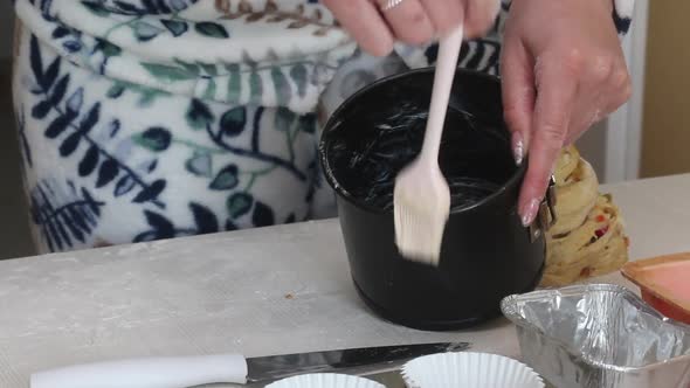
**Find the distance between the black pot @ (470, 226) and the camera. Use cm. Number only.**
120.5

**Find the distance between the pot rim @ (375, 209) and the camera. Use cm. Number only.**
120.7

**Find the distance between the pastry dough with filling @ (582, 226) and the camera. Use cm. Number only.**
132.8

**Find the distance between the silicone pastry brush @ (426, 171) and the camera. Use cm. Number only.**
119.9

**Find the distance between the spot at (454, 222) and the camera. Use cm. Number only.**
120.1

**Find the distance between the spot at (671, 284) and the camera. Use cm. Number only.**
123.5

